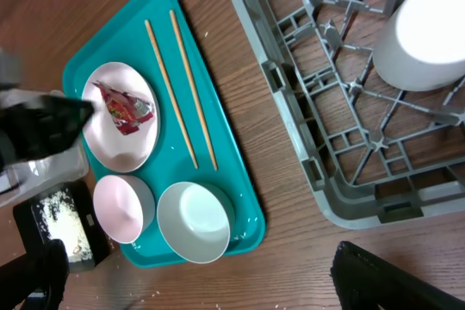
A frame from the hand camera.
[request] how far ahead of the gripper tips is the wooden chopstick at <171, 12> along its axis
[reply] ~376 millimetres.
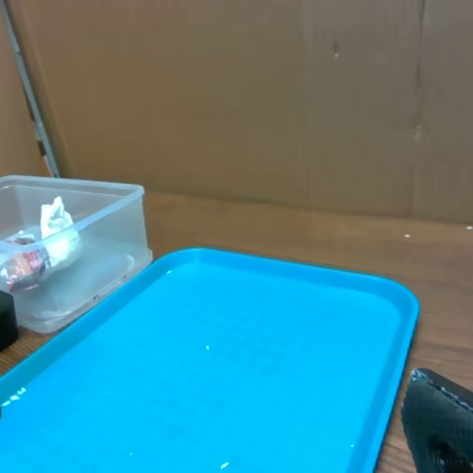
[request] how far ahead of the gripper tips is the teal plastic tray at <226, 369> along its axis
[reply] ~213 millimetres.
